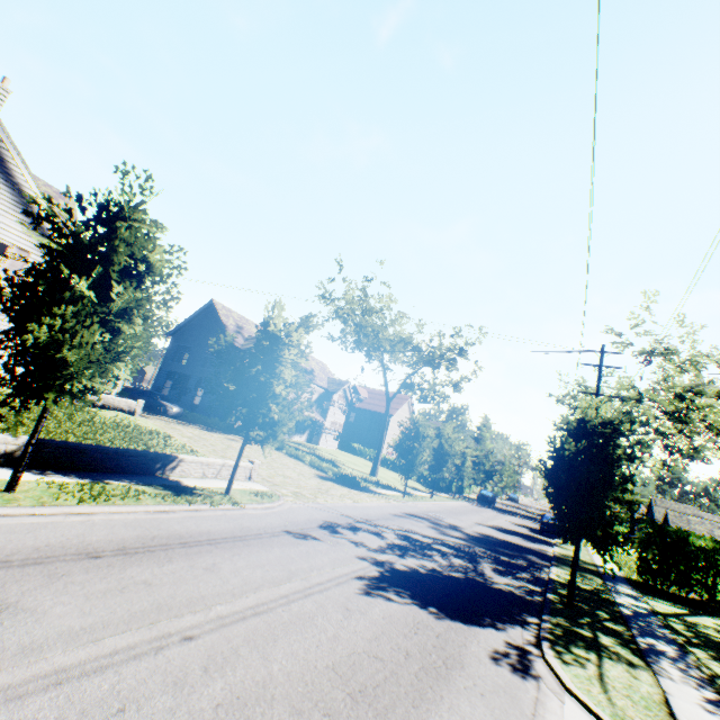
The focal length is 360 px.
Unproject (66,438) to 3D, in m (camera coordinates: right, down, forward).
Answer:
(-11.47, 3.06, 14.09)

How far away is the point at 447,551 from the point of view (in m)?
13.8

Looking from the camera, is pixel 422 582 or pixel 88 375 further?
pixel 422 582

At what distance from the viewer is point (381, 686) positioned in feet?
15.9

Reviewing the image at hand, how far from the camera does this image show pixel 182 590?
5883mm

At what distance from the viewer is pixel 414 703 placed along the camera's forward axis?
184 inches

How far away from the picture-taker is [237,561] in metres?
7.57

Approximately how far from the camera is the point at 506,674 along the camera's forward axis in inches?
238

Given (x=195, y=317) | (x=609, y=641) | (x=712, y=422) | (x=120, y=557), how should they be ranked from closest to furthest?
(x=120, y=557)
(x=609, y=641)
(x=712, y=422)
(x=195, y=317)

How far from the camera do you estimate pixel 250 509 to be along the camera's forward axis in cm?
1211

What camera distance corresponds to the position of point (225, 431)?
3042 centimetres

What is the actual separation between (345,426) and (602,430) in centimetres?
4831

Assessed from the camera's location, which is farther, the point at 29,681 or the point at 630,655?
the point at 630,655

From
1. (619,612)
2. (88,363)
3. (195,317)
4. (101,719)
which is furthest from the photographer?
(195,317)

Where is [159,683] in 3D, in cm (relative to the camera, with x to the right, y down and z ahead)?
(-217, 349, 388)

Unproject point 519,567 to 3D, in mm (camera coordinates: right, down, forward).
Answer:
(6460, 8423, 14609)

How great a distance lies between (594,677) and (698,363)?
1773 centimetres

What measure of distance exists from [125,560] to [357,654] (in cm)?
427

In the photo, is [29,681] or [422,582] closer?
[29,681]

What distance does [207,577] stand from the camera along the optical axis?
653cm

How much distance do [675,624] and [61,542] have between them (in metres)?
18.2

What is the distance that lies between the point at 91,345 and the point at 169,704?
20.8ft

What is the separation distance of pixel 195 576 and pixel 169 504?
13.2 ft
